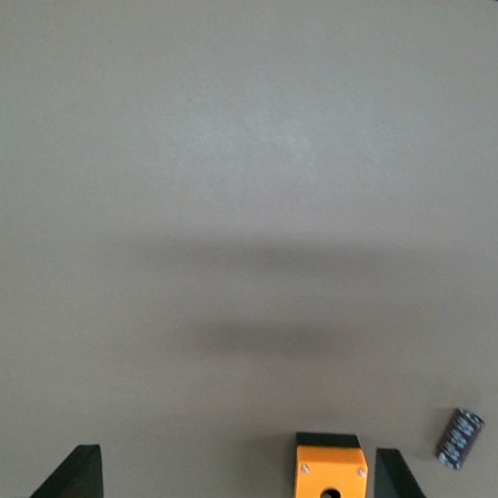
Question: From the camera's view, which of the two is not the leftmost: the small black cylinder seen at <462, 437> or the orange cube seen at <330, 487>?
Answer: The small black cylinder.

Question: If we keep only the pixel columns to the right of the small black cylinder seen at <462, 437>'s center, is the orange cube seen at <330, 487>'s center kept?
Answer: No.

